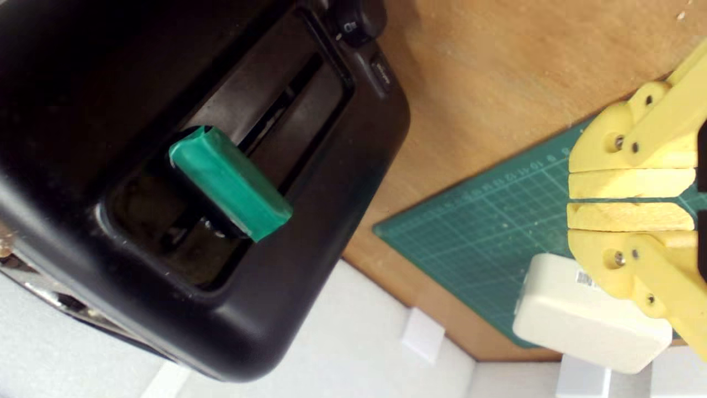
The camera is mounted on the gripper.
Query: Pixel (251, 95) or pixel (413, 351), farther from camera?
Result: pixel (413, 351)
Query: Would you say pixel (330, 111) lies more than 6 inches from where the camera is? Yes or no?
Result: yes
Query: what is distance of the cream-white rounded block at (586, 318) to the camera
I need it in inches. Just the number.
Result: 16.9
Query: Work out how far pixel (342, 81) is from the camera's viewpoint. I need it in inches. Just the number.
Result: 11.7
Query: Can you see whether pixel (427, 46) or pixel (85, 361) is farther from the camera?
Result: pixel (85, 361)
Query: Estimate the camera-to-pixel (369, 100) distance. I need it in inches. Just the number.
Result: 12.3
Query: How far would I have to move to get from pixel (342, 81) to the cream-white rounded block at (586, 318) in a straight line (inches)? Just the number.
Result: 13.9
